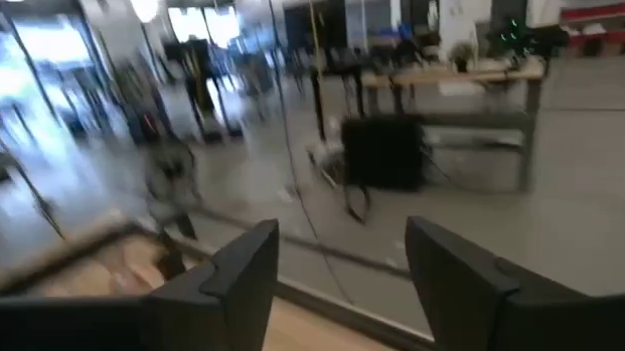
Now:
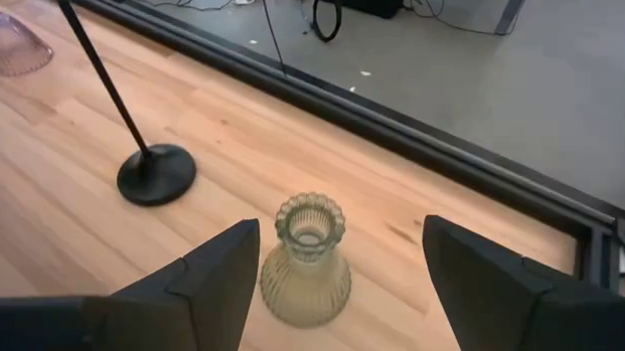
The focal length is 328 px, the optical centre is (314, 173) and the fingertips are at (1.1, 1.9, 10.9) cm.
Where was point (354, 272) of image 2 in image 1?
out of view
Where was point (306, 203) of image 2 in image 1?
out of view
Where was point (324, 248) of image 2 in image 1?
out of view
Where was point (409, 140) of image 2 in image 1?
[423, 347]
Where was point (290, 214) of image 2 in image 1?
out of view
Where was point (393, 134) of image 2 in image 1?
[413, 344]
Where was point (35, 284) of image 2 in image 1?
out of view
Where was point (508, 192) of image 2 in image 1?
out of view
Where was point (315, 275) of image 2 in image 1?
out of view
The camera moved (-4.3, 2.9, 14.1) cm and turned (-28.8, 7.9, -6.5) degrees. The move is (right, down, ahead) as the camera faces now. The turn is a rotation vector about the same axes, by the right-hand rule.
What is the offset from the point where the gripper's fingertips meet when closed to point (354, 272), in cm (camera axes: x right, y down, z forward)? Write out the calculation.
Match in image 1: out of view, so can't triangulate
Depth ~ 25.8 cm
Right of the camera = (x - centre x) * depth / focal length = (354 - 314) * 25.8 / 328 = 3.1 cm
Down from the camera = (y - centre y) * depth / focal length = (272 - 173) * 25.8 / 328 = 7.8 cm
Offset = (right, down, depth) - fingertips = (3.1, 7.8, 25.8) - (1.1, 1.9, 10.9) = (2.0, 5.9, 14.9) cm
If I closed now, would that point be between the fingertips? no
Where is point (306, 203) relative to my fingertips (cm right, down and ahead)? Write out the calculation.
Match in image 1: out of view, so can't triangulate
Depth ~ 19.0 cm
Right of the camera = (x - centre x) * depth / focal length = (306 - 314) * 19.0 / 328 = -0.5 cm
Down from the camera = (y - centre y) * depth / focal length = (203 - 173) * 19.0 / 328 = 1.7 cm
Offset = (right, down, depth) - fingertips = (-0.5, 1.7, 19.0) - (1.1, 1.9, 10.9) = (-1.6, -0.2, 8.1) cm
If I closed now, would that point be between the fingertips? no
